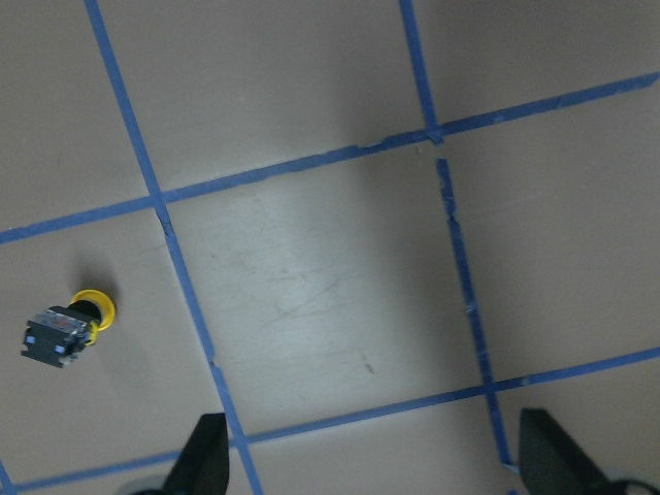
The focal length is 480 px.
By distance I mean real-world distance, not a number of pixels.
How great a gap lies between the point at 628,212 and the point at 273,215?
0.984ft

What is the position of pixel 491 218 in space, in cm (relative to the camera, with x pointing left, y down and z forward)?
(-13.4, -2.7, 40.5)

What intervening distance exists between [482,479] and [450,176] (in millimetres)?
295

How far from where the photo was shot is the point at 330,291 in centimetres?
42.2

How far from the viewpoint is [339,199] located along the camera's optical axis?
1.322ft

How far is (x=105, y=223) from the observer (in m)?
0.410

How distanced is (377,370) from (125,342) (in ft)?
0.760

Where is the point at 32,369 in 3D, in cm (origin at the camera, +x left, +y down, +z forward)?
(27.9, 11.2, 44.2)

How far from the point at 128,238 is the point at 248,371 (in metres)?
0.159

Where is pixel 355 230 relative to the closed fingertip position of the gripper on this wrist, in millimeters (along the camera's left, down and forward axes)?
(-7, -74, 249)

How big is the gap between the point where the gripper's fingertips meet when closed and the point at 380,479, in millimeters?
348

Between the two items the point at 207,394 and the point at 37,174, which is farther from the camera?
the point at 207,394

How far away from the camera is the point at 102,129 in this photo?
1.284ft

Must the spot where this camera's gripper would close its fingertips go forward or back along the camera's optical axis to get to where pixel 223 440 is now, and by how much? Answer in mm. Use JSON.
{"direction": "back", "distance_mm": 21}

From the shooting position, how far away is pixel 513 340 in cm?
43.1

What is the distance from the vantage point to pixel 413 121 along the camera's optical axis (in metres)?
0.388

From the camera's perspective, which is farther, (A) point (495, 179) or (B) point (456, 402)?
(B) point (456, 402)

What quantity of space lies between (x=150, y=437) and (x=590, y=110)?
486 millimetres

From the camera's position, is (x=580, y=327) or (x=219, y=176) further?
(x=580, y=327)

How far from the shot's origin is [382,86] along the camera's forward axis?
38.2 cm

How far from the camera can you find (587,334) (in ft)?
1.407

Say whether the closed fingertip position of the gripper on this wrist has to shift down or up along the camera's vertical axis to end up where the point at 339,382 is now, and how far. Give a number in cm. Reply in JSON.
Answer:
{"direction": "down", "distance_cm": 6.5}

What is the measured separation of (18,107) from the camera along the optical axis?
38.8 centimetres

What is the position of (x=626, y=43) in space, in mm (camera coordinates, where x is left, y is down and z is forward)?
(-230, -161, 372)

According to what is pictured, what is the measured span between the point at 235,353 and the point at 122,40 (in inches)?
10.91
